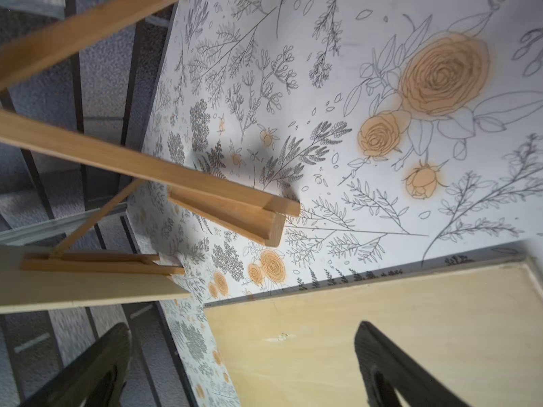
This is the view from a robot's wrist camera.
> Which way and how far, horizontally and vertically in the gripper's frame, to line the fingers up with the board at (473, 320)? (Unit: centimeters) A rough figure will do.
It's 14 cm to the right and 3 cm down.
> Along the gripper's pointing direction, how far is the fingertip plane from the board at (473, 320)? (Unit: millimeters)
35 mm more.
